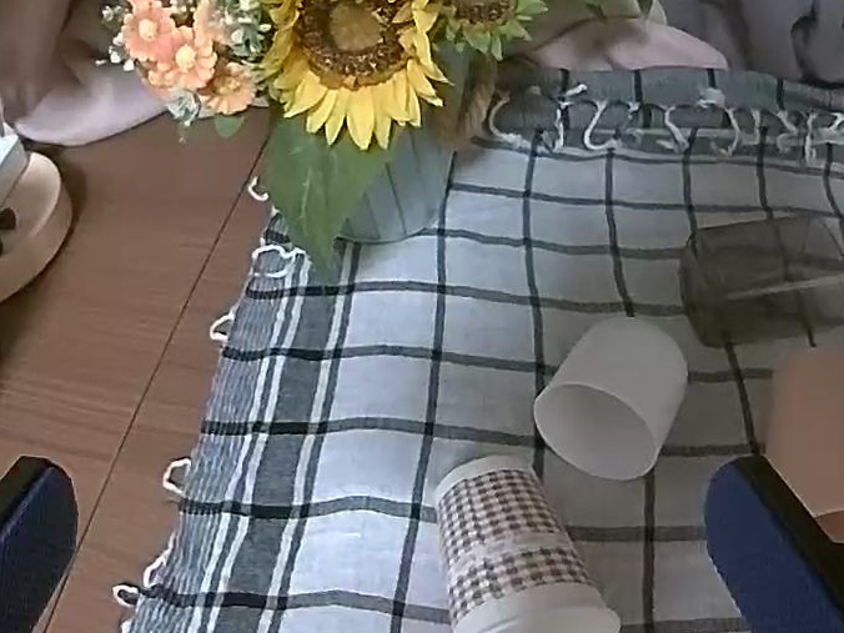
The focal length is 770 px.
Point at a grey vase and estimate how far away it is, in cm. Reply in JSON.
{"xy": [408, 194], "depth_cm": 50.1}
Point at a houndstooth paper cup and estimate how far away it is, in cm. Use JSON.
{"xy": [526, 611], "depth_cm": 27.0}
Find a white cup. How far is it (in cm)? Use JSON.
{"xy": [609, 402], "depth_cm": 34.7}
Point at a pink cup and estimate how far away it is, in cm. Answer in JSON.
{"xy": [824, 431], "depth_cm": 31.7}
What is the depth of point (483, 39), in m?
0.343
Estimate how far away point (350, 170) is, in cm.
37.5
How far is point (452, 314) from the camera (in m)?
0.477
